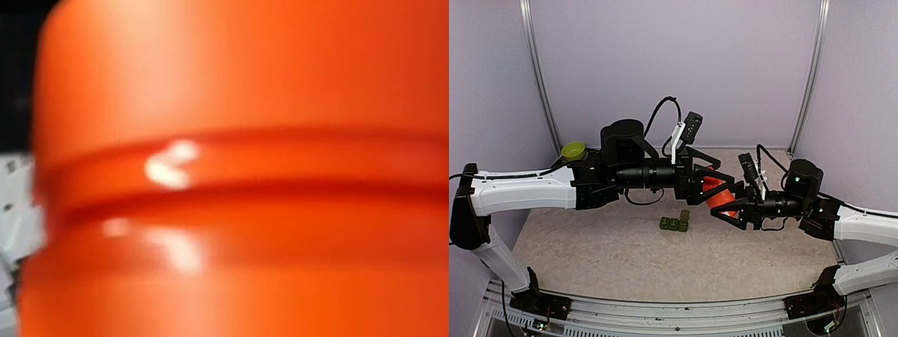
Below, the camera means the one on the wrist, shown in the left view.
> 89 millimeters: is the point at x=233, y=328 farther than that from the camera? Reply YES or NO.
NO
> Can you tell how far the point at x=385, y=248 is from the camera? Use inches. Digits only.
2.1
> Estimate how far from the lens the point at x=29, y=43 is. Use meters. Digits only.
0.106
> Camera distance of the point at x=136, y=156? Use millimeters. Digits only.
62
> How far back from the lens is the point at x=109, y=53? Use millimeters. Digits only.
65
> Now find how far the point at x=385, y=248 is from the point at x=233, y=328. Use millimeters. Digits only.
11
